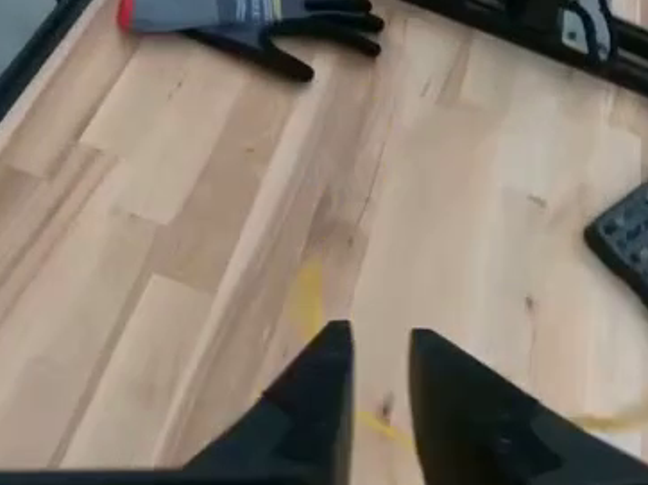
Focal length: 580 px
Q1. Would a 53 centimeters advance of the TCP along its approach vector fall short of the short yellow stretch @ (310, 305)?
A) No B) Yes
A1. A

Q2. Should you shift left or right to be lined up with the short yellow stretch @ (310, 305)?
A) right B) left
A2. B

